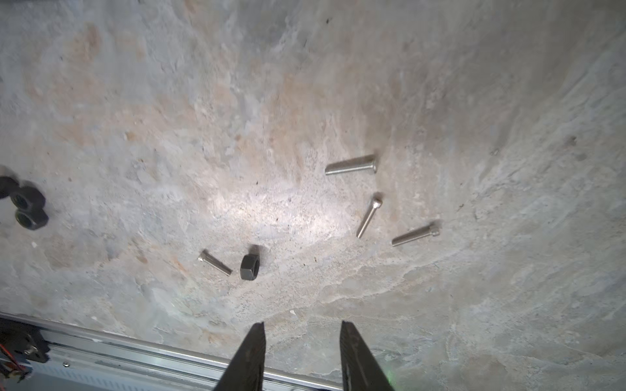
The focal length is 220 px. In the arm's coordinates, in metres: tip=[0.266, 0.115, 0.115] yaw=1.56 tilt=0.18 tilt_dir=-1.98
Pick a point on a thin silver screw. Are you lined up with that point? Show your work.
Thin silver screw: at (362, 163)
Spot straight below the gripper: (319, 224)
Offset right in the picture ≈ 0.030 m
Offset up in the picture ≈ 0.049 m
Picture right, in the arm's axes = (cos(yaw), sin(yaw)) = (cos(1.56), sin(1.56)) = (0.011, 1.000)
Picture up, in the arm's axes = (-sin(yaw), cos(yaw)) = (-1.000, 0.011)
Move = offset right * picture right + offset up * picture up = 0.030 * (0.011, 1.000) + 0.049 * (-1.000, 0.011) = (-0.049, 0.031) m
Target = tip + move = (0.266, 0.115) + (-0.049, 0.031) = (0.217, 0.146) m
Length of the move = sqrt((-0.049)^2 + 0.031^2) = 0.058 m
Lined up (within 0.02 m)? 0.058 >= 0.02, so no
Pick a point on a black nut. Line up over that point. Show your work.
Black nut: at (248, 270)
Spot straight below the gripper: (319, 224)
Offset right in the picture ≈ -0.060 m
Offset up in the picture ≈ -0.038 m
Picture right, in the arm's axes = (cos(yaw), sin(yaw)) = (cos(1.56), sin(1.56)) = (0.011, 1.000)
Picture up, in the arm's axes = (-sin(yaw), cos(yaw)) = (-1.000, 0.011)
Move = offset right * picture right + offset up * picture up = -0.060 * (0.011, 1.000) + (-0.038) * (-1.000, 0.011) = (0.037, -0.060) m
Target = tip + move = (0.266, 0.115) + (0.037, -0.060) = (0.303, 0.055) m
Length of the move = sqrt(0.037^2 + (-0.060)^2) = 0.070 m
Already lined up (within 0.02 m)? 0.070 >= 0.02, so no
